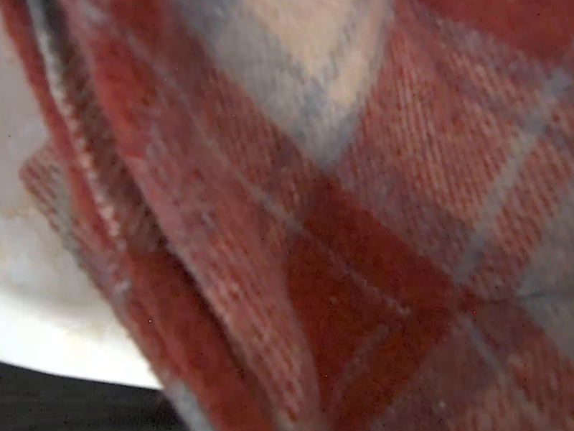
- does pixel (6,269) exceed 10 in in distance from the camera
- No
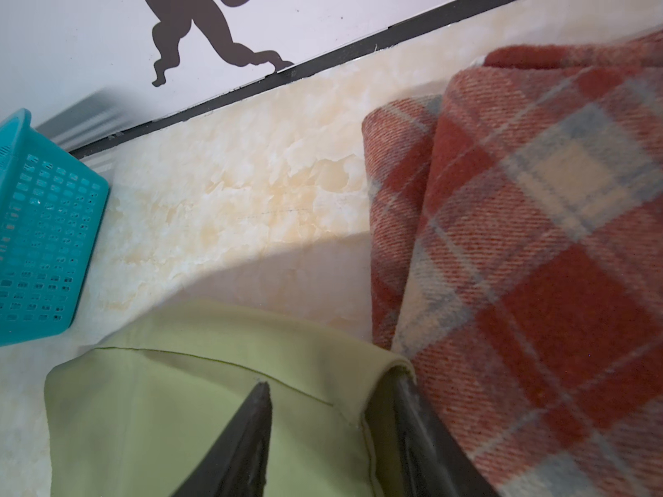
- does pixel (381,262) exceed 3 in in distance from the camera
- Yes
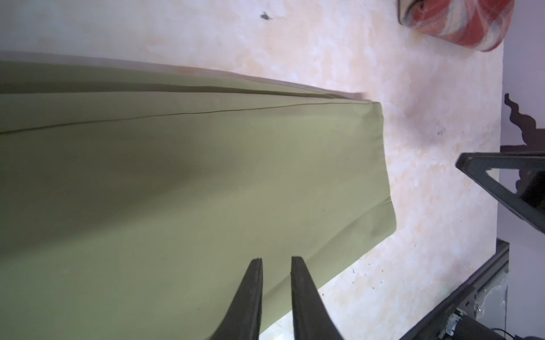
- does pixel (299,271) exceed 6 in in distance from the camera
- No
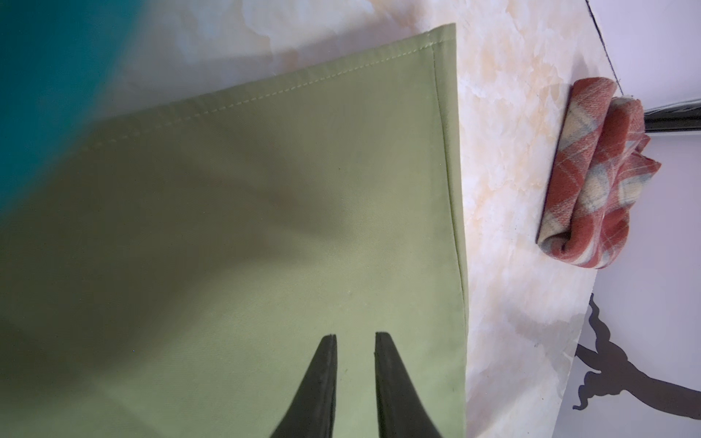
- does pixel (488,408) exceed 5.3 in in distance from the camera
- Yes
